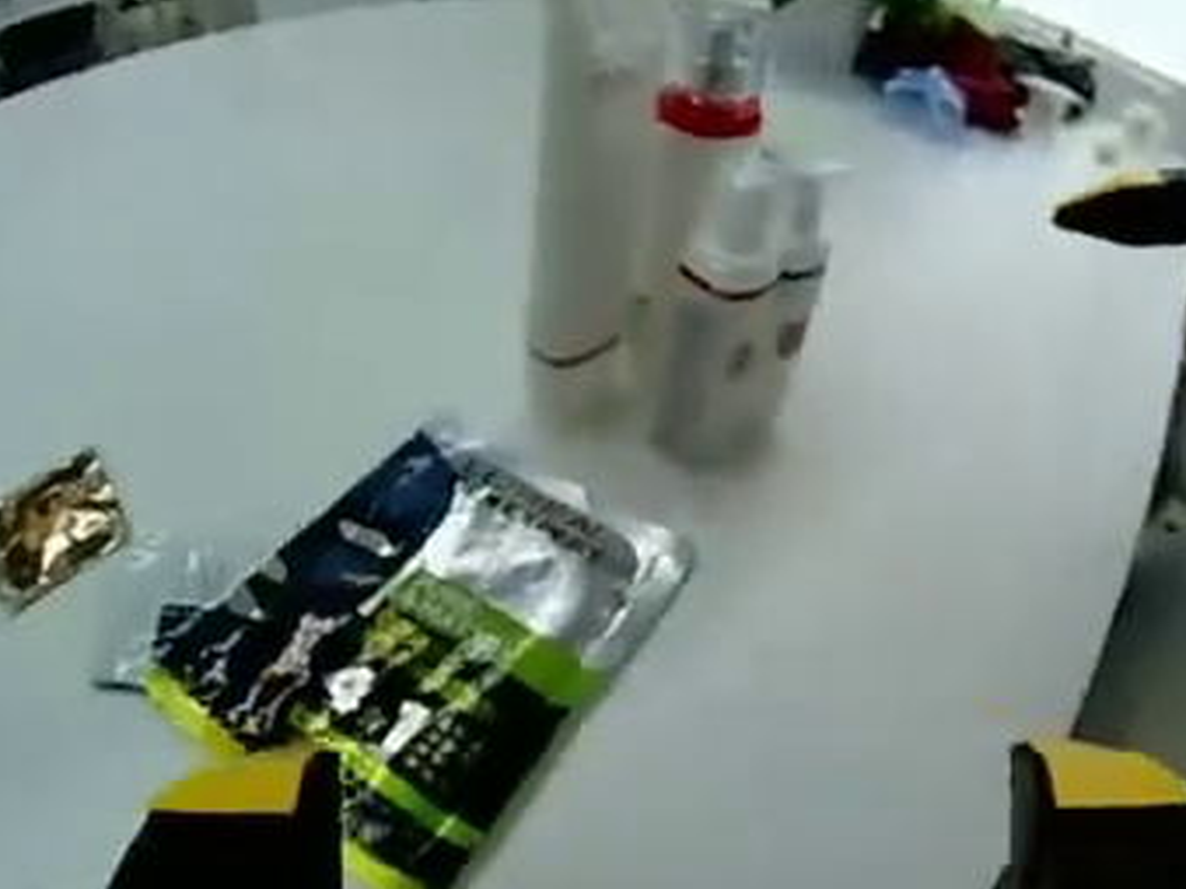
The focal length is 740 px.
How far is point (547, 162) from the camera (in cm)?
23.0
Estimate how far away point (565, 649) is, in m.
0.224
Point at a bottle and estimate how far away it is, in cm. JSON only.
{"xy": [715, 309], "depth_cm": 25.0}
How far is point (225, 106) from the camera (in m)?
0.567
